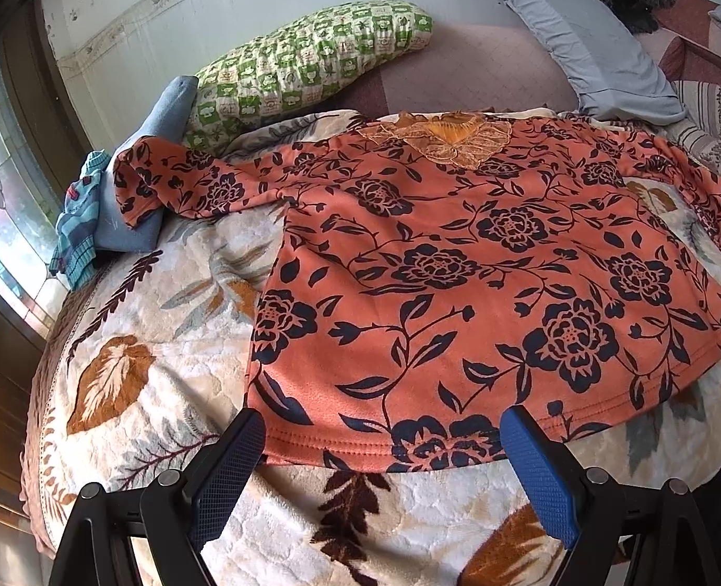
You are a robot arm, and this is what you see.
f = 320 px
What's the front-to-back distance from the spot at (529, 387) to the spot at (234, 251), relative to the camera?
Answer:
around 19.1 cm
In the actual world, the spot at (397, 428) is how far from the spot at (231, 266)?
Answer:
around 26.5 cm
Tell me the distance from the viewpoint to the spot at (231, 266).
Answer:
around 35.8 cm
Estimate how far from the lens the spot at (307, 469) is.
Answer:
around 20.0 cm
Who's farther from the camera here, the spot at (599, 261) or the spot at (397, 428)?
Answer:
the spot at (599, 261)
